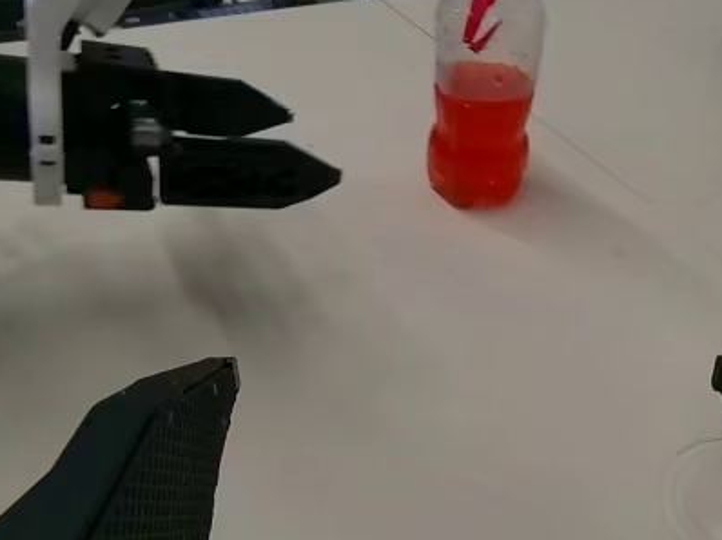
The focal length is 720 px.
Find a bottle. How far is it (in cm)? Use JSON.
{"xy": [490, 13], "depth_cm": 33.8}
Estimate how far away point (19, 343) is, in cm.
32.1
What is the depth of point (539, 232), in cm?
39.9
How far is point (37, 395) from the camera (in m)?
0.298
